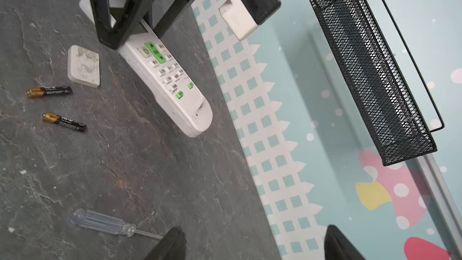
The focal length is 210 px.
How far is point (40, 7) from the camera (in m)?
0.300
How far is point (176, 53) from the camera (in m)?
0.536
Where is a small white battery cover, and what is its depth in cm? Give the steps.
Location: (84, 66)
Endpoints: (83, 47), (83, 84)
Span in the image = 84 - 47 = 37 px
Actual span ≈ 5.7 cm
Depth = focal length * actual span / span in the image = 210 * 5.7 / 37 = 32.4 cm
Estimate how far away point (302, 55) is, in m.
0.611
